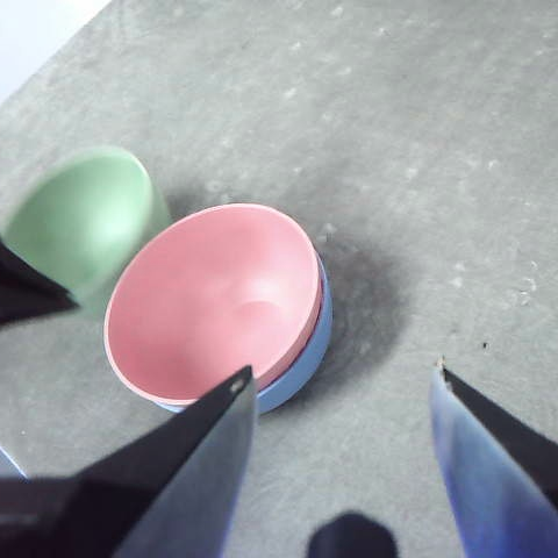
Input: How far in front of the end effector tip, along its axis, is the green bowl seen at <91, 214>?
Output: 37.2 cm
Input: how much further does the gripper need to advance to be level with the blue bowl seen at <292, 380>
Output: 17.4 cm
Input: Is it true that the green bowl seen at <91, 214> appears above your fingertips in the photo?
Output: yes
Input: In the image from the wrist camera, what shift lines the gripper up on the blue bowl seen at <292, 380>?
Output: left 3.3 cm and down 11.1 cm
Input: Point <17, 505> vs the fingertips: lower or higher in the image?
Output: lower
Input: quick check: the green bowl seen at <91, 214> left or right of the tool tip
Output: left
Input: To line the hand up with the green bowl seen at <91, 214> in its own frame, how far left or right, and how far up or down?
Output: left 23.8 cm and down 5.2 cm
